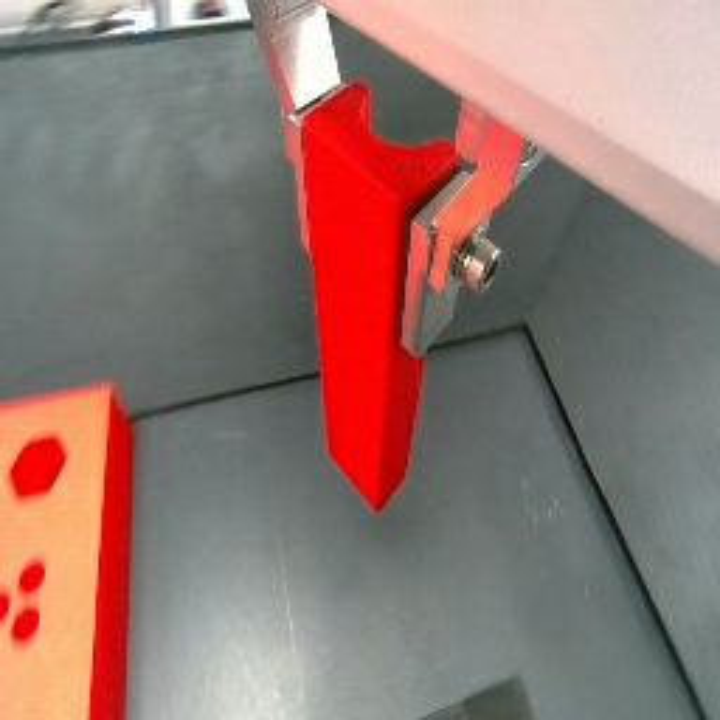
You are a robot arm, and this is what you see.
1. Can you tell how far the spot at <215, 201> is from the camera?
13.5 in
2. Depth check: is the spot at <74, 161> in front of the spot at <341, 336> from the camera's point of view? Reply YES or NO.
NO
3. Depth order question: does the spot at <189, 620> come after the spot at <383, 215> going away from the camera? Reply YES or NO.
YES
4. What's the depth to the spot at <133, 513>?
13.0 in
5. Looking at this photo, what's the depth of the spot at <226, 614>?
11.9 in
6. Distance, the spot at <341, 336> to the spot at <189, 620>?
8.7 in
